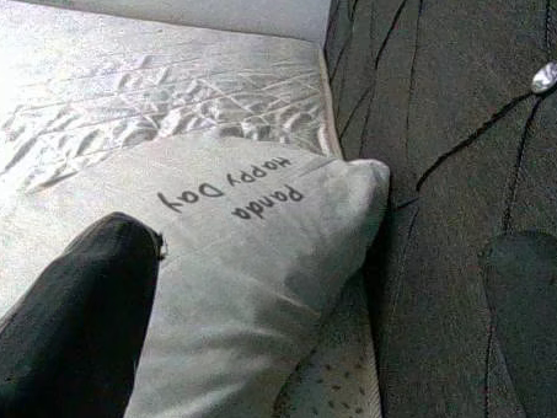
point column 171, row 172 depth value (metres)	0.47
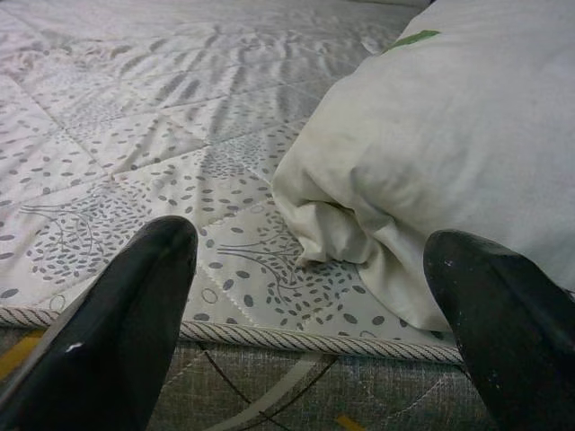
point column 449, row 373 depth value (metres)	0.20
